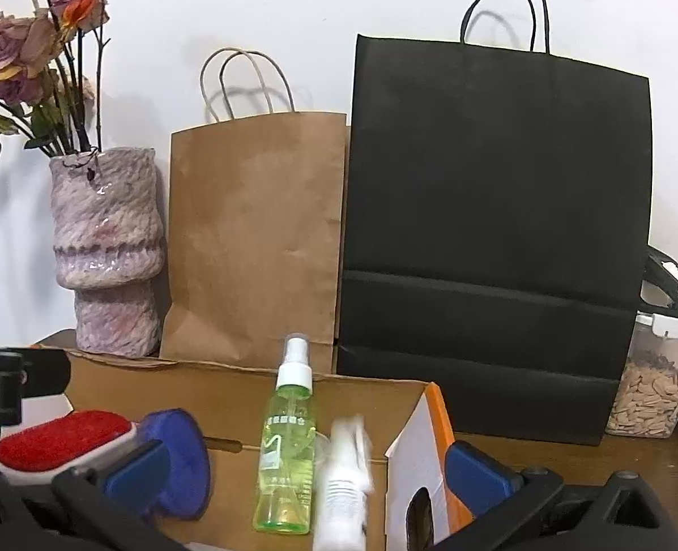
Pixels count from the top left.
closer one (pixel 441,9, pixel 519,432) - Pixel 519,432
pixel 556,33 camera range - 35.5 cm
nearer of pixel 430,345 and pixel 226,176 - Pixel 430,345
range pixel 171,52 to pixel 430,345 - 45.2 cm
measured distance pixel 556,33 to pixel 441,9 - 12.5 cm
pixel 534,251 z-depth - 30.4 cm
